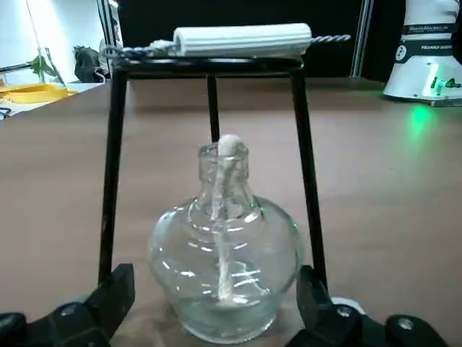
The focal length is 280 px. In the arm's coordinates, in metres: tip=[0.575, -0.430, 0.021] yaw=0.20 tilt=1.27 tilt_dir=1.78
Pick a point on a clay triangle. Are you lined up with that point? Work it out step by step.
Clay triangle: pixel (242, 40)
Spot straight below the gripper: (217, 268)
Gap right in the picture ≈ 0.015 m
Gap up in the picture ≈ -0.006 m, ignoring height (the point only appears above the landing spot because of the viewpoint)
Picture right, in the arm's axes = (cos(yaw), sin(yaw)) = (cos(0.20), sin(0.20)) = (0.980, 0.199)
Picture up, in the arm's axes = (-sin(yaw), cos(yaw)) = (-0.199, 0.980)
Move = gap right * picture right + gap up * picture up = 0.015 * (0.980, 0.199) + (-0.006) * (-0.199, 0.980) = (0.016, -0.003) m
Target = tip + move = (0.575, -0.430) + (0.016, -0.003) = (0.591, -0.433) m
Length of the move = sqrt(0.016^2 + (-0.003)^2) = 0.016 m
Lined up (within 0.02 m)? 0.016 < 0.02, so yes
